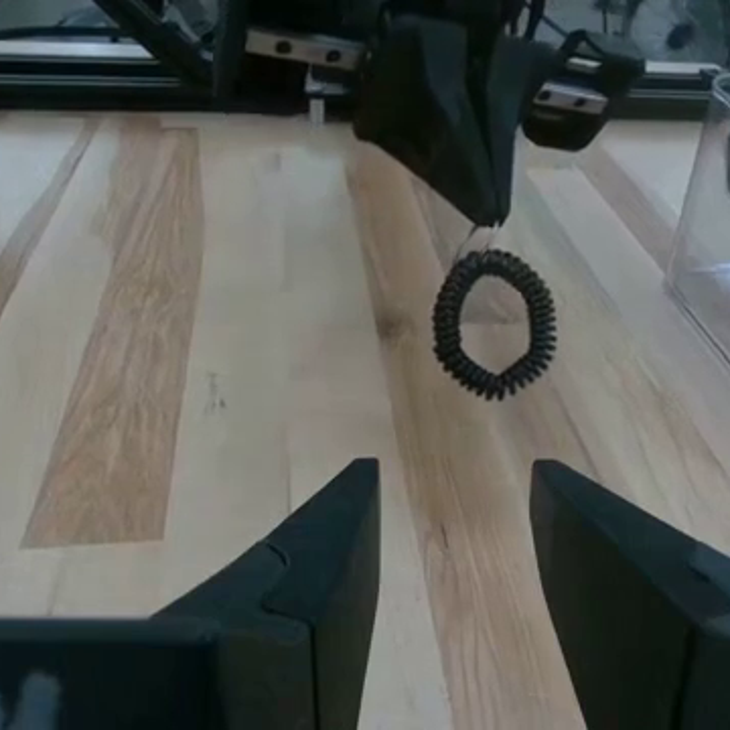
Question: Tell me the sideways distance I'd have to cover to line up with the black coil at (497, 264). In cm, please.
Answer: 2.5 right

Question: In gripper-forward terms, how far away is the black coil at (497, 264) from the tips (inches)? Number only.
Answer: 5.5

